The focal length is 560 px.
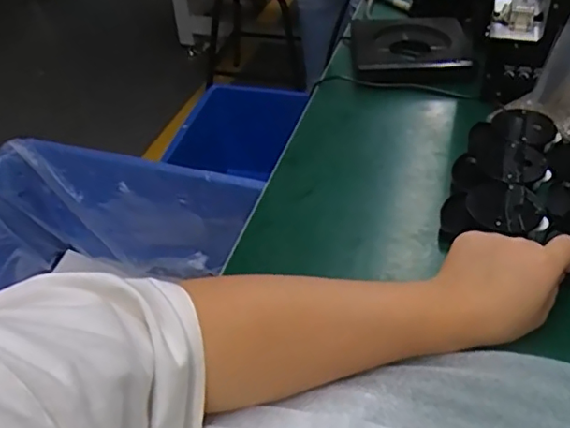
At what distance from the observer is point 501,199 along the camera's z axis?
464mm

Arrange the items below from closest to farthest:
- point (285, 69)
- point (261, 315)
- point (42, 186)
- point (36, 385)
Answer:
point (36, 385)
point (261, 315)
point (42, 186)
point (285, 69)

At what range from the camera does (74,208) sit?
890mm

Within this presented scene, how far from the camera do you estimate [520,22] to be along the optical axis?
59.9cm

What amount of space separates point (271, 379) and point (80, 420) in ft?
0.484

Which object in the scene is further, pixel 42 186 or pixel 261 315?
pixel 42 186

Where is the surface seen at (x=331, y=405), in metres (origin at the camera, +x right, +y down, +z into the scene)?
(0.030, 0.120, 0.352)

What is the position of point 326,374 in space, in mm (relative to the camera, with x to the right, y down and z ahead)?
(27, 105, 368)

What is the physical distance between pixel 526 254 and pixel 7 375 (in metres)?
0.312

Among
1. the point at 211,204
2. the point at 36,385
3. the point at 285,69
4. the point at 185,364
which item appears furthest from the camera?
the point at 285,69

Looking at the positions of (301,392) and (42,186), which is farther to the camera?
(42,186)

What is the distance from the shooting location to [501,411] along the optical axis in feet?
1.117

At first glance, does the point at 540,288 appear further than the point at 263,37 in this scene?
No

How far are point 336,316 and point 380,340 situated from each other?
35 mm

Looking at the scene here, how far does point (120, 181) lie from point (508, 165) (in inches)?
22.14

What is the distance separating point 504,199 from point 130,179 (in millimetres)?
566

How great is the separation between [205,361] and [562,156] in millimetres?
394

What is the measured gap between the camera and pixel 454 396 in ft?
1.137

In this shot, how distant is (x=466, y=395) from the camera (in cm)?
34.7

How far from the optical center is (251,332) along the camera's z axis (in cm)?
34.9

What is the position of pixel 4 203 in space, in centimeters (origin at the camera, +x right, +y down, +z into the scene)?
(-41.6, -1.6, 88.6)

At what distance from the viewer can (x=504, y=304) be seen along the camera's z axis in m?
0.370

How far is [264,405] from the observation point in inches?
14.22
